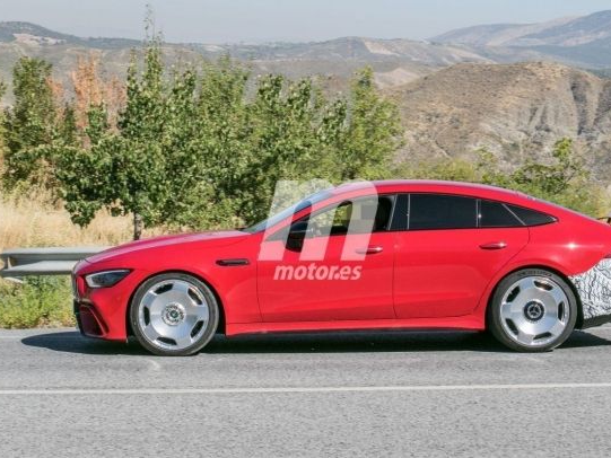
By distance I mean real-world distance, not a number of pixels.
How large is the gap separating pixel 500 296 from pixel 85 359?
347cm

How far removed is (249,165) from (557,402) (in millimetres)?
11743

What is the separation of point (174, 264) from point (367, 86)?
16669 mm

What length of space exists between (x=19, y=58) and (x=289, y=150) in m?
14.4

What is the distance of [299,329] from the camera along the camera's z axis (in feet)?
28.5

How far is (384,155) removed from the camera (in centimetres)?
2400

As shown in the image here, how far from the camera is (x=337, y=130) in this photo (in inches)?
844

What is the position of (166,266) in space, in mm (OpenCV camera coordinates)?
(-1131, 308, 8638)

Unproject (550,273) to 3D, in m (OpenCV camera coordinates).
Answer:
(2.03, 0.37, 8.77)

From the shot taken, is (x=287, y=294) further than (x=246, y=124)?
No

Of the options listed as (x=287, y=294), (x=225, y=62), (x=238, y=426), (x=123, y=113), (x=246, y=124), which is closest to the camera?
(x=238, y=426)

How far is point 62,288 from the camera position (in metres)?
11.9

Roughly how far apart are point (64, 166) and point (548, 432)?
35.6 feet

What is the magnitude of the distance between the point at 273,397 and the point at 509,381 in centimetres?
176

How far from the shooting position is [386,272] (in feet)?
28.4

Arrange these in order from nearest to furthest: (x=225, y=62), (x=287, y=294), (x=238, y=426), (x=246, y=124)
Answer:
(x=238, y=426), (x=287, y=294), (x=246, y=124), (x=225, y=62)

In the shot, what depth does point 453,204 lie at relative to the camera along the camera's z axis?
893 centimetres

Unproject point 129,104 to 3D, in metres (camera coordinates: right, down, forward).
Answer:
(-2.68, -1.90, 16.14)

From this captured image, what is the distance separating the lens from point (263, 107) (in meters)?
20.4

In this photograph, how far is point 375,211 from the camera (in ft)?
29.1

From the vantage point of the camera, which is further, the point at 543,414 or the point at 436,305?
the point at 436,305

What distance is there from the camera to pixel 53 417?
667cm

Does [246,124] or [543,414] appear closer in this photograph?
[543,414]
